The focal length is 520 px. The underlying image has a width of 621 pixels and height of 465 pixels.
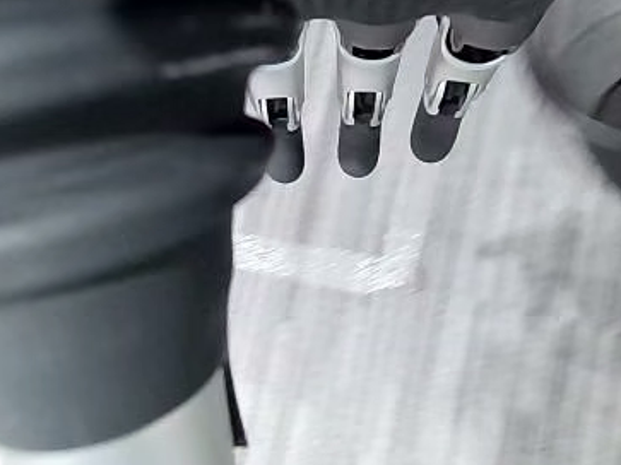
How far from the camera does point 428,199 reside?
2.208 feet

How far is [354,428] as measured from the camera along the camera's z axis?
0.67 meters

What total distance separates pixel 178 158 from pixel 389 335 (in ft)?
2.11

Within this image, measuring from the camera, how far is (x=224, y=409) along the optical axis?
0.08 m

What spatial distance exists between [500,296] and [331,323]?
23.0cm

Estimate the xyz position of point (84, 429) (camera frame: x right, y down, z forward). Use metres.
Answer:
(-0.026, 0.023, 0.063)

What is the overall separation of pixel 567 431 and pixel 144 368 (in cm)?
59.8

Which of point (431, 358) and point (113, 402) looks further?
point (431, 358)

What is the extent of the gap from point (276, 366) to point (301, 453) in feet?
0.39

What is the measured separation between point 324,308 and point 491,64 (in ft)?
2.03

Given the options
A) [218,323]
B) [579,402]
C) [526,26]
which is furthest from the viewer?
[579,402]

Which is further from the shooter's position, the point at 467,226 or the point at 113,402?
the point at 467,226

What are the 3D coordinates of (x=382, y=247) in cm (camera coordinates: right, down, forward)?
(9.7, 1.9, 69.7)

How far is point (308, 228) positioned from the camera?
767 mm

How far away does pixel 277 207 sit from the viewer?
2.645 feet

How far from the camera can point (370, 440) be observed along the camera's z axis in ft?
2.17

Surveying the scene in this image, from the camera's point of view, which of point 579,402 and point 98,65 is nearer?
point 98,65

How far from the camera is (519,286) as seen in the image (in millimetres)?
598

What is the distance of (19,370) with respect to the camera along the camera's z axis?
5.9 cm

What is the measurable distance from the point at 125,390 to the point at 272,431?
0.72 metres

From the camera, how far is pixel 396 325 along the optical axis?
2.190 ft

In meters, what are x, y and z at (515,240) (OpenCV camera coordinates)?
(0.243, 0.009, 0.608)

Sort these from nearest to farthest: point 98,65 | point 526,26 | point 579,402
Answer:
1. point 98,65
2. point 526,26
3. point 579,402
